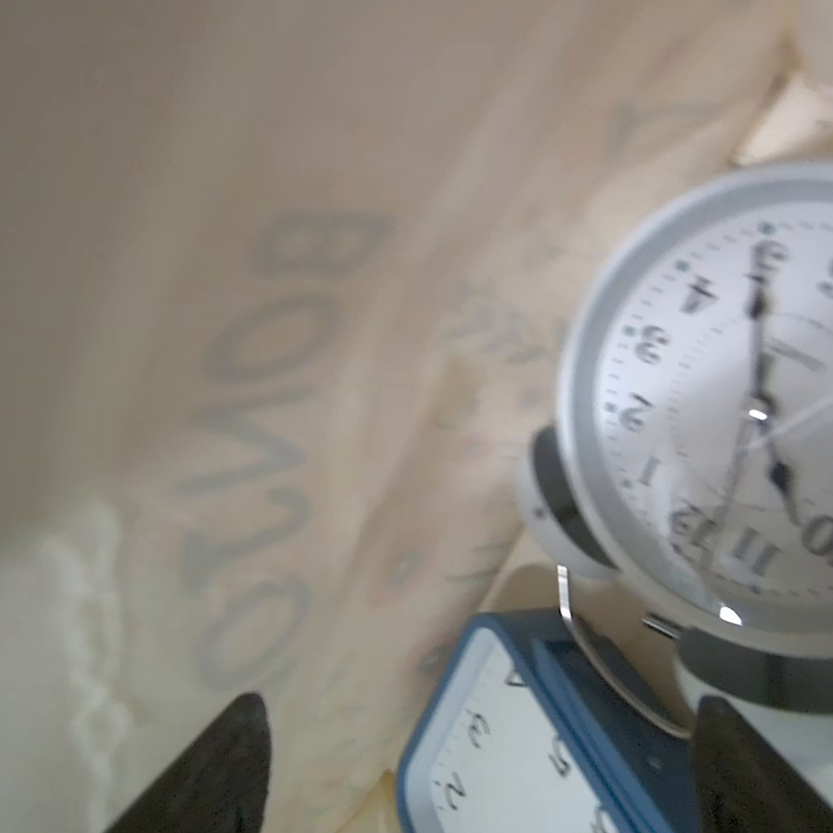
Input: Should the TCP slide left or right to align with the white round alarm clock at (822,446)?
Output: right
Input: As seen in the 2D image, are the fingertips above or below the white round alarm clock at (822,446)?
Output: below
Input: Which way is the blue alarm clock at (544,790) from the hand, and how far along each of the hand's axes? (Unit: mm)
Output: right: 20, then down: 91, then forward: 47
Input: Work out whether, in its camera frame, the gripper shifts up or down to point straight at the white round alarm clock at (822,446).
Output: up
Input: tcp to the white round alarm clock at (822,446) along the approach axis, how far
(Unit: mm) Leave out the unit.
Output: 48
